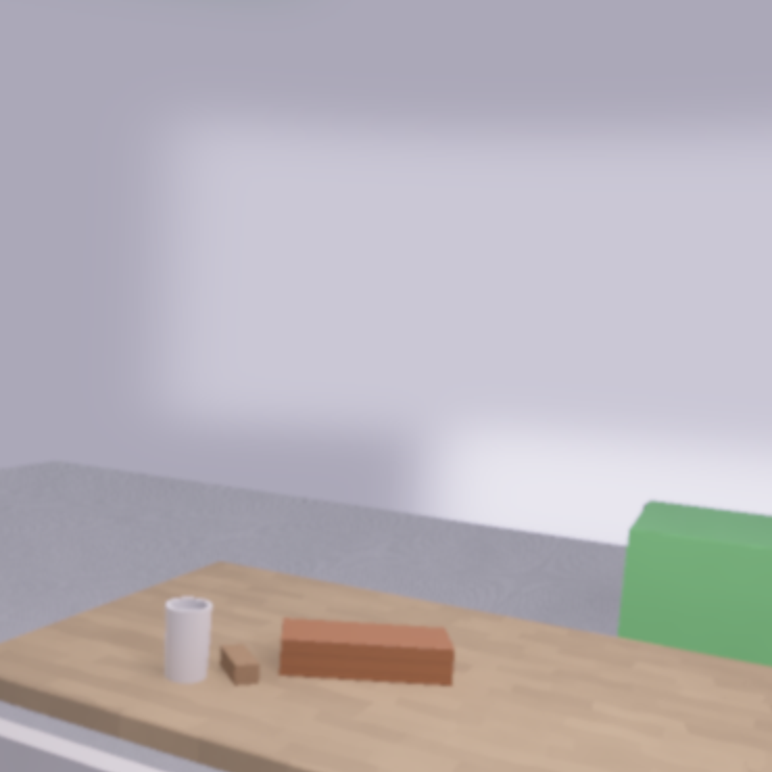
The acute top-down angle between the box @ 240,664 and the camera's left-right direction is 64 deg.
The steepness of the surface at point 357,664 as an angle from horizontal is 90 deg.
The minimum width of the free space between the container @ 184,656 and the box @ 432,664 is 8.5 centimeters.
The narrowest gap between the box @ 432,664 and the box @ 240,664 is 3.1 centimeters.
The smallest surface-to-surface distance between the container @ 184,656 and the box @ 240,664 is 2.2 centimeters.
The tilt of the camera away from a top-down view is 87 deg.
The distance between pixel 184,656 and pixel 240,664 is 6.6 centimeters.
